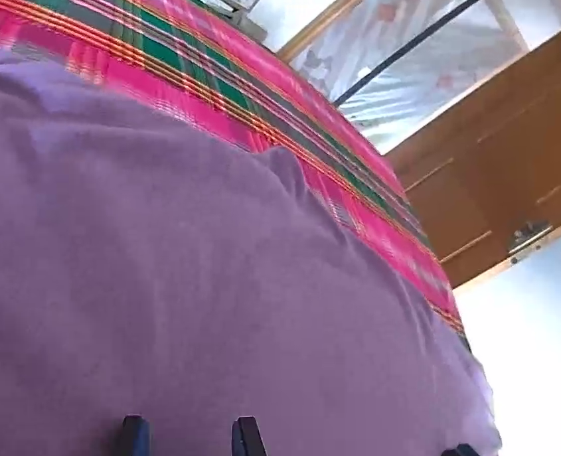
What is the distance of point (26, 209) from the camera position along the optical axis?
0.113 m

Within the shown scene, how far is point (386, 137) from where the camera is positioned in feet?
6.941

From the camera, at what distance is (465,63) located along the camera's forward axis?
1.826 m

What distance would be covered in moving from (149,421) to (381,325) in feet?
0.668

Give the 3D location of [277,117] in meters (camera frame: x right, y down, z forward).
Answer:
(0.000, -0.115, 0.416)

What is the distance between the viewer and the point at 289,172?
10.75 inches

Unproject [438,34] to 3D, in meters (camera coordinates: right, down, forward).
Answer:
(0.791, -0.962, 1.723)

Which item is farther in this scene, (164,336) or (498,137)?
(498,137)

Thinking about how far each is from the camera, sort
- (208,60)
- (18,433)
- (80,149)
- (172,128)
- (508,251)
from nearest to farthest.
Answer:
(18,433) → (80,149) → (172,128) → (208,60) → (508,251)

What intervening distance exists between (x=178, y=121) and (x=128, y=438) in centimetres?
16.2

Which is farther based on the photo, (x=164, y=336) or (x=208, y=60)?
(x=208, y=60)

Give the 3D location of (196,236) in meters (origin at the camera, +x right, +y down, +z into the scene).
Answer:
(-0.036, 0.003, 0.173)

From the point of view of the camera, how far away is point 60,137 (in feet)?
0.464

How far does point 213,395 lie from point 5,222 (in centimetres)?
9.4

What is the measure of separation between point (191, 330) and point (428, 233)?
1536mm

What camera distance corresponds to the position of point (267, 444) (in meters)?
0.145

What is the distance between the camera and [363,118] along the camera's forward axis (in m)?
2.038

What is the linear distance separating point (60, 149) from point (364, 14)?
73.14 inches

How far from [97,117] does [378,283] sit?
232mm

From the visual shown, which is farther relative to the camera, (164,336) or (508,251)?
(508,251)

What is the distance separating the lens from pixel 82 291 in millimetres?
115

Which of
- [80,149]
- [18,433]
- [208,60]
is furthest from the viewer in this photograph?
[208,60]

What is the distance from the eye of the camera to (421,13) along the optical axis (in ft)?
5.423
